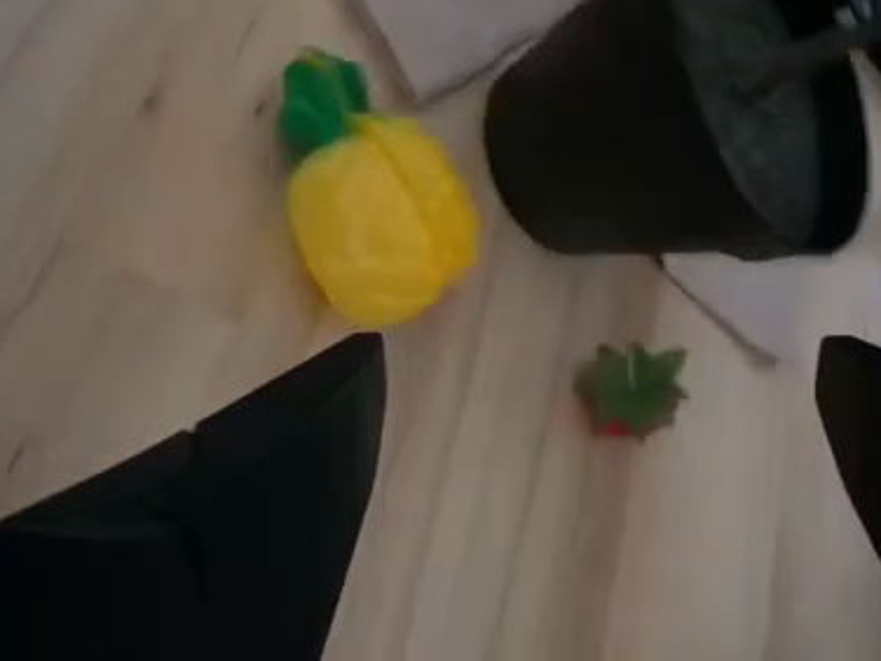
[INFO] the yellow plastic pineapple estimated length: 76 mm.
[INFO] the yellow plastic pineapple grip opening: 42 mm.
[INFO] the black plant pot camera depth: 221 mm.
